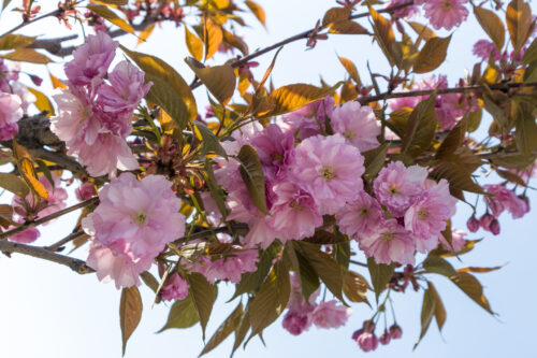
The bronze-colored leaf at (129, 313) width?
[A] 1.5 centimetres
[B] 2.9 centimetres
A

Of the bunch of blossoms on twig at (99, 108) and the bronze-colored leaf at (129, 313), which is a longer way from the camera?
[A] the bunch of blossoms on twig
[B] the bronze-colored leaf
B

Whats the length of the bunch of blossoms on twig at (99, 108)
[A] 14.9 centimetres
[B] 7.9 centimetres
B

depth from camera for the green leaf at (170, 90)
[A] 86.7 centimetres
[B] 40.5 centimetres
B

